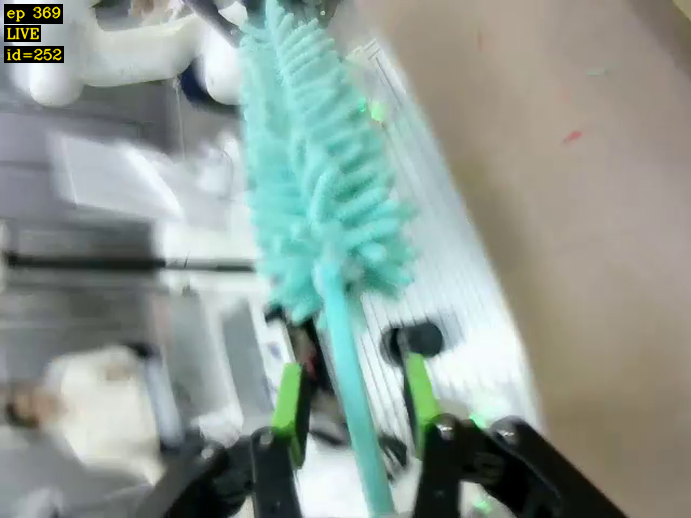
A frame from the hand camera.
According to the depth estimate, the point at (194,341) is 1012 millimeters from the camera.
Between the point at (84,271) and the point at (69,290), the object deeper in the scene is the point at (69,290).
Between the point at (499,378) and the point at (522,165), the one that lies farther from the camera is the point at (499,378).
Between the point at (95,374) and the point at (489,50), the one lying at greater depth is the point at (95,374).
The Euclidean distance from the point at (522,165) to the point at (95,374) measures 1678 millimeters.
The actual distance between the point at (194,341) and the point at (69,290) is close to 1633 millimeters.
